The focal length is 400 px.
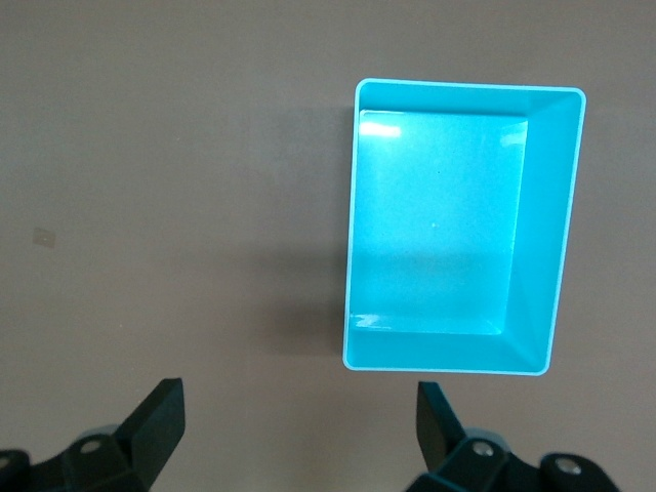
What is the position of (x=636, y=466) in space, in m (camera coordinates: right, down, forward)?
(0.455, 0.327, 0.587)

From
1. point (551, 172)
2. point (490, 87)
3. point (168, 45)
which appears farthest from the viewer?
point (168, 45)

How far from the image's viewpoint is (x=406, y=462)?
0.58m

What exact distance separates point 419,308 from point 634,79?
40.1 cm

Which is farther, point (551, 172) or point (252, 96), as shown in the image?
point (252, 96)

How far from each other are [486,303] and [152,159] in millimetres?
488

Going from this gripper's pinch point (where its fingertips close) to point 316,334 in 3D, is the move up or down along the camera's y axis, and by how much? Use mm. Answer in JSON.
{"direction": "down", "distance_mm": 61}

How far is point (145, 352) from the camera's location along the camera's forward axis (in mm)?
556

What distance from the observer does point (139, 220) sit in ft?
1.73

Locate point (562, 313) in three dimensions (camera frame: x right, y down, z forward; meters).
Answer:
(0.323, 0.092, 0.549)

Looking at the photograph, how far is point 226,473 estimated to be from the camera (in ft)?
1.93

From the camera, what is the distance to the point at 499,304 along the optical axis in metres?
0.55

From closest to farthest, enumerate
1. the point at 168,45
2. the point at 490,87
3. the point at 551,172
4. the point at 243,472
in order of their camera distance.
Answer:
the point at 490,87, the point at 551,172, the point at 168,45, the point at 243,472

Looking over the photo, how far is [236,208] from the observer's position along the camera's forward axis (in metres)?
0.53

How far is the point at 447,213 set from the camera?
0.53 metres

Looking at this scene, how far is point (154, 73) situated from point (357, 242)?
0.34m

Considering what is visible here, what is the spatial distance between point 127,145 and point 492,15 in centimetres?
49.1

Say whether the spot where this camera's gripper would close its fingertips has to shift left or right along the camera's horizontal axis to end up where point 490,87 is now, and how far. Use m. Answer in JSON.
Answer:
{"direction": "right", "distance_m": 0.177}

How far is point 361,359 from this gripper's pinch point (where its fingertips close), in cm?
32.1

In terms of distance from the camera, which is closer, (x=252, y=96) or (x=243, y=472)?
(x=252, y=96)

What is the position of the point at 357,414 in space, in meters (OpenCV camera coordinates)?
(0.039, 0.242, 0.572)

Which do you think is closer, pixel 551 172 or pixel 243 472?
pixel 551 172

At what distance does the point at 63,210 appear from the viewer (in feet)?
1.72

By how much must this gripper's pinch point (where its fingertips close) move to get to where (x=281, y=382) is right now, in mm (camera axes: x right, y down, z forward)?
(-59, 133, 400)

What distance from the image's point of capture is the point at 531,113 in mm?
493

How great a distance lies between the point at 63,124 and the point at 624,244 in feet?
2.50

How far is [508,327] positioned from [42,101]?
68.1 cm
